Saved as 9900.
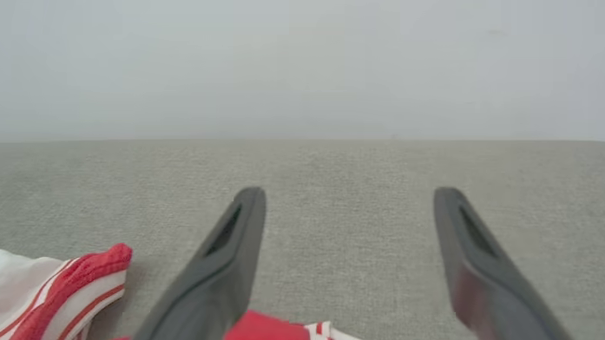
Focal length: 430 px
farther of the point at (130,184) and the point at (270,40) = The point at (270,40).
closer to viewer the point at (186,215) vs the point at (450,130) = The point at (186,215).
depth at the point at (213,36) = 24.6 inches.
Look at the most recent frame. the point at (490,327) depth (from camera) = 2.8 inches.
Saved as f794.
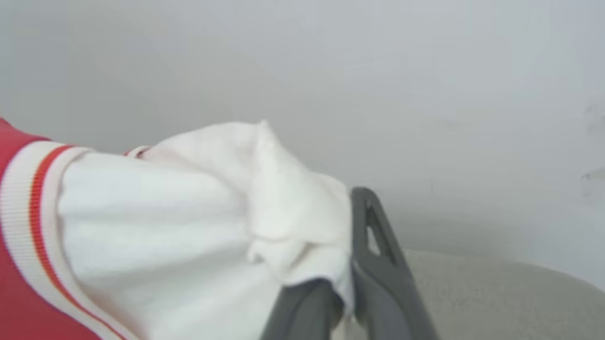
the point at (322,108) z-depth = 20.1 inches.
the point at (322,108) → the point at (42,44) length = 12.6 inches.
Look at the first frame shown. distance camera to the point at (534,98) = 23.0 inches.
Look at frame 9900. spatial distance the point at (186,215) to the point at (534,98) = 19.9 inches.
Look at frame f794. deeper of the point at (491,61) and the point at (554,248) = The point at (554,248).
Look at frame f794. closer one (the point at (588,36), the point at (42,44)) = The point at (588,36).
